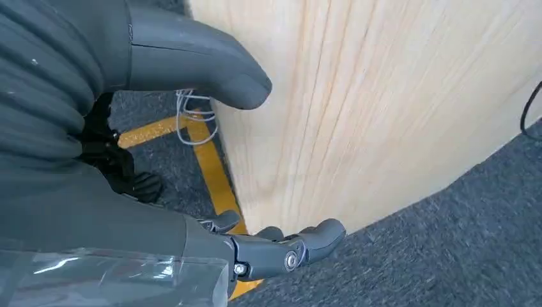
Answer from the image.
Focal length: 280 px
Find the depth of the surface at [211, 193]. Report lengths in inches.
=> 25.1 inches
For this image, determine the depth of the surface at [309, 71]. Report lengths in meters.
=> 0.151 meters
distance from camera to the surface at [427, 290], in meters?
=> 0.510 meters
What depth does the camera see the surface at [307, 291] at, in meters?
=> 0.512 meters
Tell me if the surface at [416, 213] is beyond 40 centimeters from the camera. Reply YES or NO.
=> YES
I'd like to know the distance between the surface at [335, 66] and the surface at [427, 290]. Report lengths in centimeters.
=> 53.0 centimeters
